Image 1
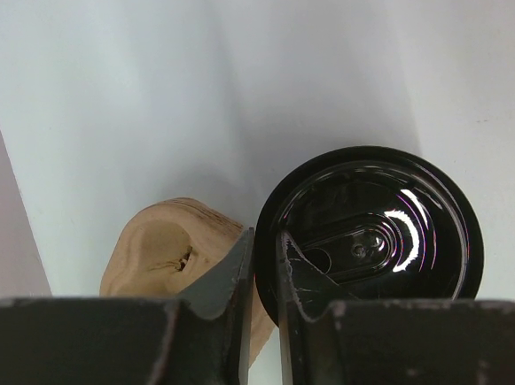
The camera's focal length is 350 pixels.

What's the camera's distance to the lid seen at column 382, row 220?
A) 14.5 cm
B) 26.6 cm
A) 14.5 cm

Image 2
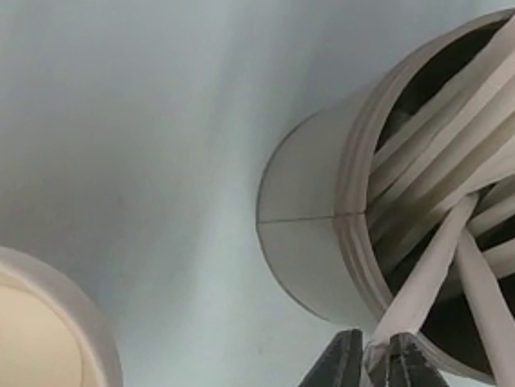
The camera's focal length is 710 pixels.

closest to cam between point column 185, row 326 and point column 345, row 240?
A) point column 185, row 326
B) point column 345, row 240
B) point column 345, row 240

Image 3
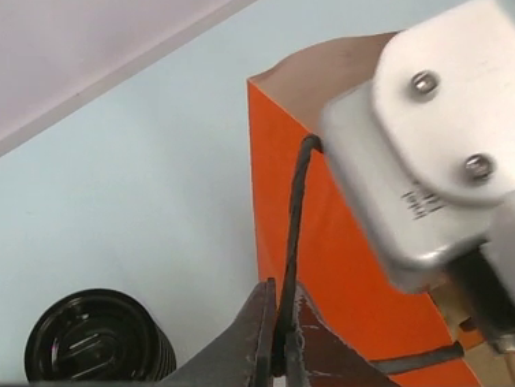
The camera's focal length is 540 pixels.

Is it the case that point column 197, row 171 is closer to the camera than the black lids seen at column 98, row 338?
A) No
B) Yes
A) No

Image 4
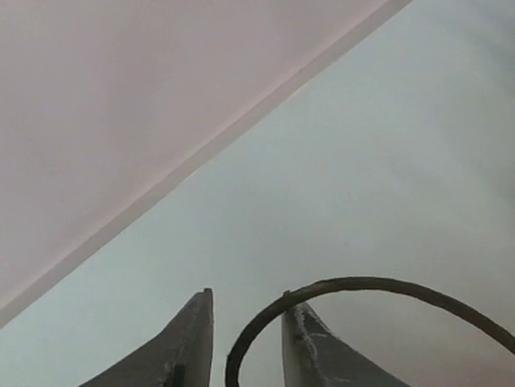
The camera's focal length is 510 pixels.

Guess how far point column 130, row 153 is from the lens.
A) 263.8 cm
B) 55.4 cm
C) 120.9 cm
B) 55.4 cm

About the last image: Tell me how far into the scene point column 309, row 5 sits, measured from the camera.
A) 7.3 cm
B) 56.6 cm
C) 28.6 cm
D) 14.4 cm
B) 56.6 cm

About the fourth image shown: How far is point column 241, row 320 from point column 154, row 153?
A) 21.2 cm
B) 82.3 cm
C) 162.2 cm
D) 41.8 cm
A) 21.2 cm

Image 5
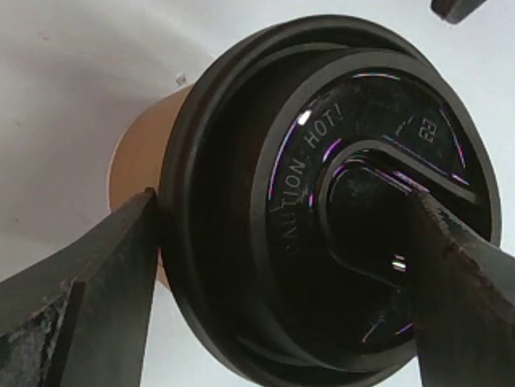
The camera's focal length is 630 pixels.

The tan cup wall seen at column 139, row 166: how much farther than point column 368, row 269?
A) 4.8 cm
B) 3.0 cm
A) 4.8 cm

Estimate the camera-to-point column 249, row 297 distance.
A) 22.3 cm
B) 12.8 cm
B) 12.8 cm

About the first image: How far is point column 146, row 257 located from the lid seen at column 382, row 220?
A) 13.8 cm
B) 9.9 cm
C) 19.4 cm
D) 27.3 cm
A) 13.8 cm

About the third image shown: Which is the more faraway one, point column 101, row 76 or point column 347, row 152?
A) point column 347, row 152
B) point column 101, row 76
B) point column 101, row 76

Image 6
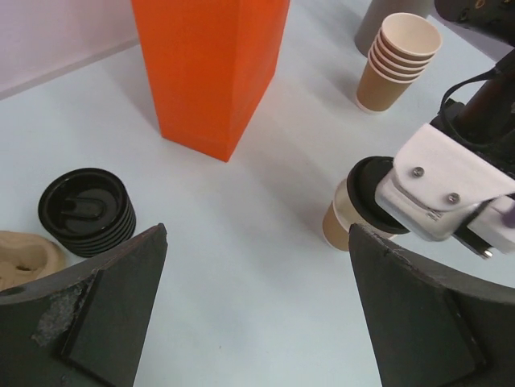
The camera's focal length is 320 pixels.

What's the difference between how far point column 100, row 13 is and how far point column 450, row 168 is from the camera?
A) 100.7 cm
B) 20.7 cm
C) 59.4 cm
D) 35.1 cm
D) 35.1 cm

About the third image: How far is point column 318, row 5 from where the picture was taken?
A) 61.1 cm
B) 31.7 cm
A) 61.1 cm

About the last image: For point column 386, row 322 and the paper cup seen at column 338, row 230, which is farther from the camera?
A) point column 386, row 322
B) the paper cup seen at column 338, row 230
B) the paper cup seen at column 338, row 230

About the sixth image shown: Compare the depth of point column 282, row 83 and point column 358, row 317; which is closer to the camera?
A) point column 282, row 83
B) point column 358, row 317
B) point column 358, row 317

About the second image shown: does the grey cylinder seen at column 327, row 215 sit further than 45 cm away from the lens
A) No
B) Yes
A) No

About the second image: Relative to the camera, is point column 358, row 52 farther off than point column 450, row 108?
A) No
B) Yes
B) Yes

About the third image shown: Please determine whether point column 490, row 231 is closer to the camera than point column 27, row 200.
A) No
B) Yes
B) Yes

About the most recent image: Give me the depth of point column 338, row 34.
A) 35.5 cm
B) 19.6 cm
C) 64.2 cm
C) 64.2 cm

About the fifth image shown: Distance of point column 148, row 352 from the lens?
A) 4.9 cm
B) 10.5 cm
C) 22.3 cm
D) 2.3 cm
C) 22.3 cm

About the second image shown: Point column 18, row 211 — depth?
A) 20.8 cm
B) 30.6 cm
B) 30.6 cm

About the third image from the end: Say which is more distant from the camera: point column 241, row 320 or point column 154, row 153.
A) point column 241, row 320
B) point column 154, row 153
B) point column 154, row 153

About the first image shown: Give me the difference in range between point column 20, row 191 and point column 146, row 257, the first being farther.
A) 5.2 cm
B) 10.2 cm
B) 10.2 cm

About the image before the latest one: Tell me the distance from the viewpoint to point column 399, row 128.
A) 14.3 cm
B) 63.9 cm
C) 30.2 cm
A) 14.3 cm

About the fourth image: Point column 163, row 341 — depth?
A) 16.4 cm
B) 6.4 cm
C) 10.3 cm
C) 10.3 cm

